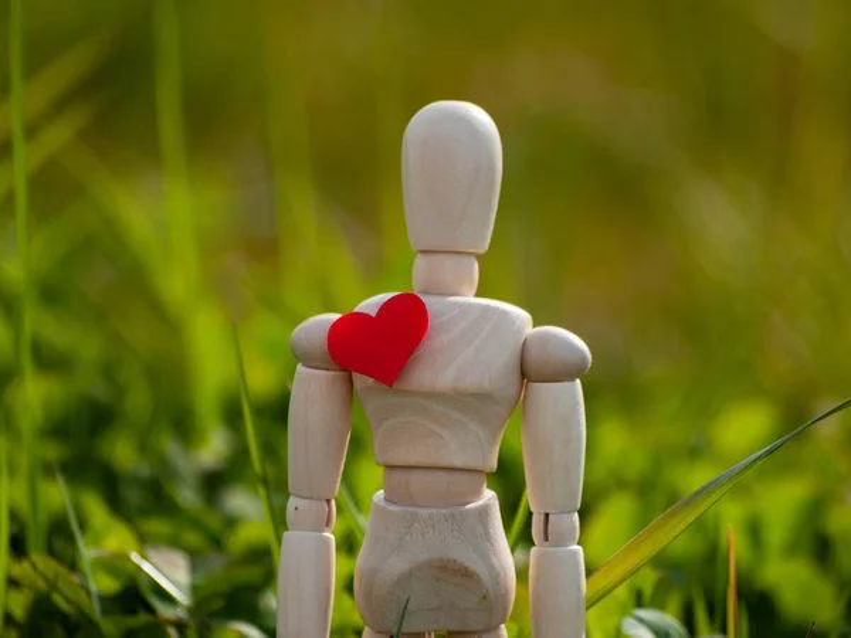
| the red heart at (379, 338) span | 2.5 centimeters |
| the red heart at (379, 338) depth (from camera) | 44.6 centimeters |
